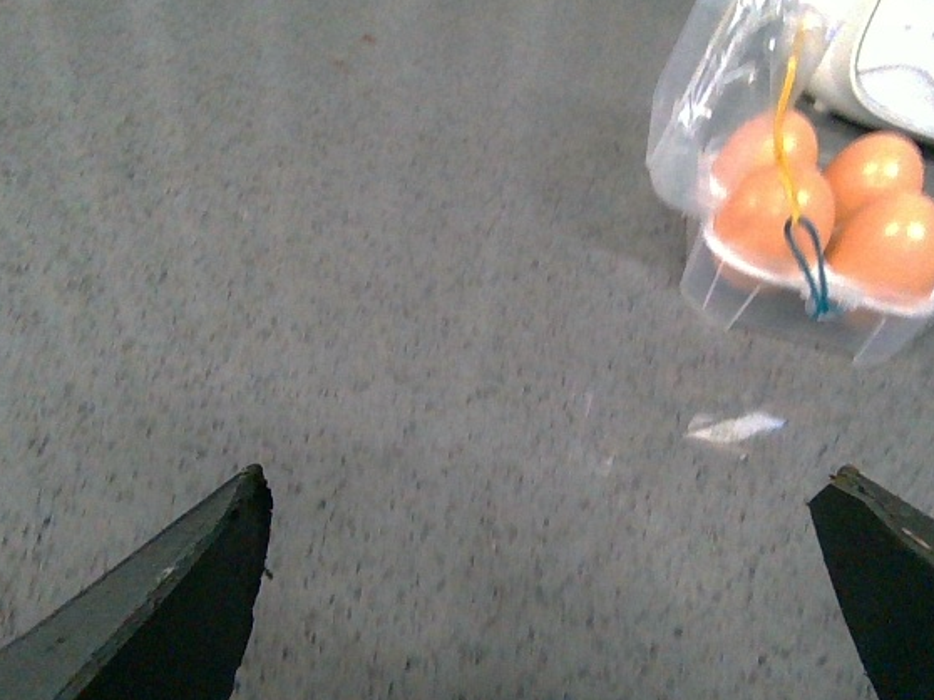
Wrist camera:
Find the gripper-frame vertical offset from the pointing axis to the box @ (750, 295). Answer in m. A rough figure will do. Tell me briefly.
It's 0.04 meters down in the gripper's frame.
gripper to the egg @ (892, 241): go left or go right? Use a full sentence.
To reach the egg @ (892, 241), the hand has to go right.
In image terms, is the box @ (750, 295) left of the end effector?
No.
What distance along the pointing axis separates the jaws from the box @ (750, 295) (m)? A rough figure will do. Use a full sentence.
The along-axis distance from the fingertips to the box @ (750, 295) works out to 0.16 meters.
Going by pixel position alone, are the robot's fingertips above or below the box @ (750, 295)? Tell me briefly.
In the image, the robot's fingertips are below the box @ (750, 295).
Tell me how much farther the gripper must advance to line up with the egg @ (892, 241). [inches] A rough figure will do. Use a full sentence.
The forward offset of the egg @ (892, 241) from the gripper's fingertips along the tool axis is 6 inches.
